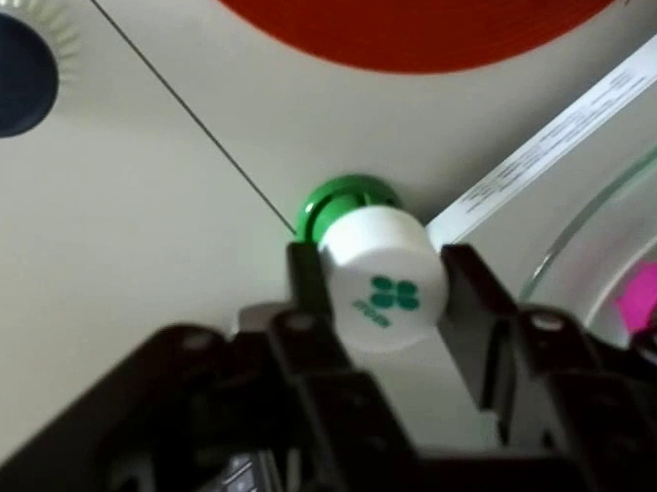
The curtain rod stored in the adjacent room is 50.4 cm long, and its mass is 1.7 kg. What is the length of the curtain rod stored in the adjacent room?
50.4 cm
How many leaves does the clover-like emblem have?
The clover-like emblem has four leaves.
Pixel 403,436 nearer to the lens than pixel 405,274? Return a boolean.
True
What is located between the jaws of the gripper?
A white and green object
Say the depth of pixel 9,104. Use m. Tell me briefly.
The range from the camera to pixel 9,104 is 0.311 m.
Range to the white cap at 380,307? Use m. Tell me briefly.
The z-distance from the camera to the white cap at 380,307 is 0.166 m.
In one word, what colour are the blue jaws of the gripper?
Black
